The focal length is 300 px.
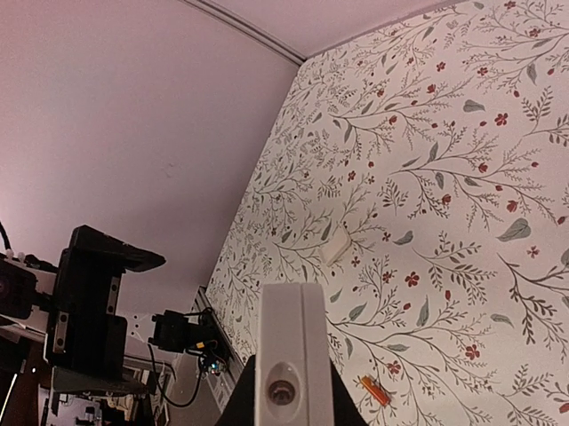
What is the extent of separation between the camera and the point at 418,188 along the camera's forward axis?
33.4cm

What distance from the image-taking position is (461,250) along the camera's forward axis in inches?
10.29

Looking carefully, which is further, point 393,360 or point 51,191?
point 51,191

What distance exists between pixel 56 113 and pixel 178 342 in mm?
623

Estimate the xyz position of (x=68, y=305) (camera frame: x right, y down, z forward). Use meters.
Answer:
(-0.167, 0.072, 0.185)

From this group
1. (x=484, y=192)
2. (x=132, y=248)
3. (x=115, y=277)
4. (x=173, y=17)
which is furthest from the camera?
(x=173, y=17)

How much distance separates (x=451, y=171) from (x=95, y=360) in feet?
1.295

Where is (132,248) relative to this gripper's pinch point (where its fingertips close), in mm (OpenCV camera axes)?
(-109, -27, 102)

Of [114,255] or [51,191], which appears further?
[51,191]

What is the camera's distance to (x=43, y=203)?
600mm

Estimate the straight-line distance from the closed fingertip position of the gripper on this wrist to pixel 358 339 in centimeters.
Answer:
26.8

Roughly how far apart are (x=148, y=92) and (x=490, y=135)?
738 millimetres

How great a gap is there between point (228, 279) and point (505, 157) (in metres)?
0.607

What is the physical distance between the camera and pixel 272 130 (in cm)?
78.7

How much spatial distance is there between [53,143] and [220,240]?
531 millimetres

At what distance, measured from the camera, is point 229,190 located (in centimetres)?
82.4

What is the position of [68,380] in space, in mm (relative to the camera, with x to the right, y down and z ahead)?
(-152, 118, 152)

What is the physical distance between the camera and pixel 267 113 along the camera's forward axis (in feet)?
2.733

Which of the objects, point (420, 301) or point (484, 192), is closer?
point (484, 192)

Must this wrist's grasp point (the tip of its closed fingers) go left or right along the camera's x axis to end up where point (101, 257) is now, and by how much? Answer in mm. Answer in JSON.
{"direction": "left", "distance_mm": 148}

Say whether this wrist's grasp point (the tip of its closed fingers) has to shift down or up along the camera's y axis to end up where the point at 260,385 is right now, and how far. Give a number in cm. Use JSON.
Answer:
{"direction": "up", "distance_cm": 2.0}

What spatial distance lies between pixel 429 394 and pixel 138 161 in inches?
29.85

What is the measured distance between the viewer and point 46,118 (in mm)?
567

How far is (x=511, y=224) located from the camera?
0.223 m

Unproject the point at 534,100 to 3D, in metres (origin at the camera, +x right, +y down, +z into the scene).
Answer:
(0.257, -0.115, 0.225)

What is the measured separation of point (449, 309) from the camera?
25.1 cm

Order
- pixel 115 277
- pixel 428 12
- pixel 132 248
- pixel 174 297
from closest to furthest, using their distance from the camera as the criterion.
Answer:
pixel 132 248 → pixel 115 277 → pixel 428 12 → pixel 174 297
